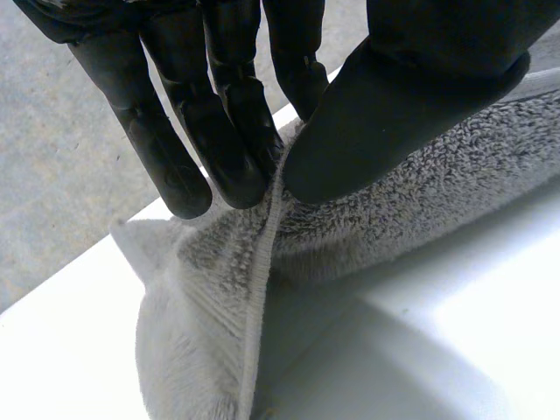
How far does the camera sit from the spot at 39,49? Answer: 0.529 m
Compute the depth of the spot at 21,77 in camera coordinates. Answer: 0.526 m
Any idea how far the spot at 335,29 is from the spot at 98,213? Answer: 0.619 m
